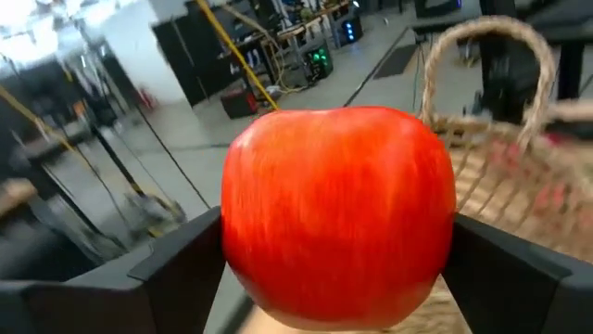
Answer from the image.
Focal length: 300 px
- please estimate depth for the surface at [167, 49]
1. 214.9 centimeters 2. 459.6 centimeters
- 2.
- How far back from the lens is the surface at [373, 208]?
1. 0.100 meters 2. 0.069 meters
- 2.
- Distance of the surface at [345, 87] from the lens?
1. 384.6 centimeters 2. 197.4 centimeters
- 1.
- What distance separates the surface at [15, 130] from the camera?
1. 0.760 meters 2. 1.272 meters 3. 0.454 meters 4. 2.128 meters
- 4.
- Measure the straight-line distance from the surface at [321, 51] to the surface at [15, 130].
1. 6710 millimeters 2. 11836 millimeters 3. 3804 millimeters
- 3.
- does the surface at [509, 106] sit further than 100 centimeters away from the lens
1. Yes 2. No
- 2.
